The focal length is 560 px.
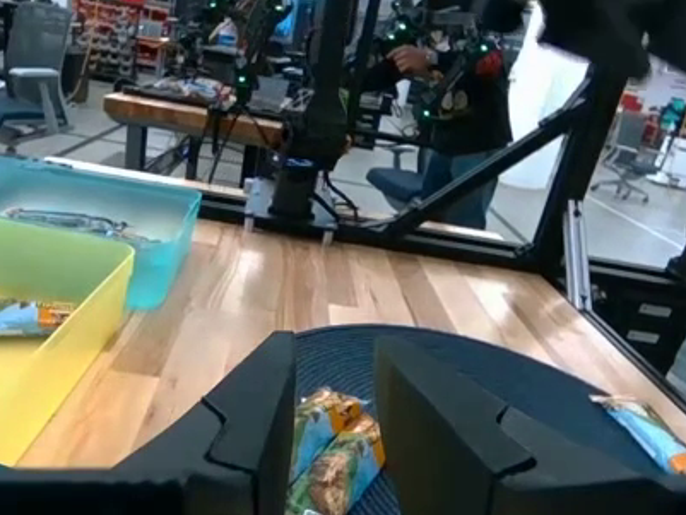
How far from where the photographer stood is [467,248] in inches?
32.71

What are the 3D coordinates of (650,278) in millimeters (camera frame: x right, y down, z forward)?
(469, 32, 888)

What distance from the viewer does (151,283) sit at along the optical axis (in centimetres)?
50.1

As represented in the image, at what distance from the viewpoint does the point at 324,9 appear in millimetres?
674

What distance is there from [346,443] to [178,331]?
0.673ft

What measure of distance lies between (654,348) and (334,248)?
0.536 metres

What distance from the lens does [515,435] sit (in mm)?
67

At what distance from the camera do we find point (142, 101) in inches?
74.85

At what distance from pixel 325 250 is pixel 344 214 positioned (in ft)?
0.313

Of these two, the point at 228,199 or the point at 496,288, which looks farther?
the point at 228,199

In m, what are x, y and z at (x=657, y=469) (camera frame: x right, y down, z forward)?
(0.233, 0.158, 0.428)

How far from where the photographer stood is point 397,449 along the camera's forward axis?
90mm

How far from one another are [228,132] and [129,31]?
10.225ft

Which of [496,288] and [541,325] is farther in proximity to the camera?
[496,288]

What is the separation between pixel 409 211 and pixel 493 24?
16.83 inches

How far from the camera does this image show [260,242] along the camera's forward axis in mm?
739

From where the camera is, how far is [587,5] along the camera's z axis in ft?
1.200

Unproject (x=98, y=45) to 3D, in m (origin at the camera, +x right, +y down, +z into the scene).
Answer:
(-2.019, -1.751, 4.410)

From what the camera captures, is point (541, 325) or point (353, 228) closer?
point (541, 325)

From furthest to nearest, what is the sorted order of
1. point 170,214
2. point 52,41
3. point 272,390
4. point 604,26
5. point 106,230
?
point 52,41, point 170,214, point 106,230, point 604,26, point 272,390

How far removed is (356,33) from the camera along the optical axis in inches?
28.87

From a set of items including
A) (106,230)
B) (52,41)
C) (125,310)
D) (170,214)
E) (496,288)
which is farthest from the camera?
(52,41)

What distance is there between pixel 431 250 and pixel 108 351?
20.07 inches
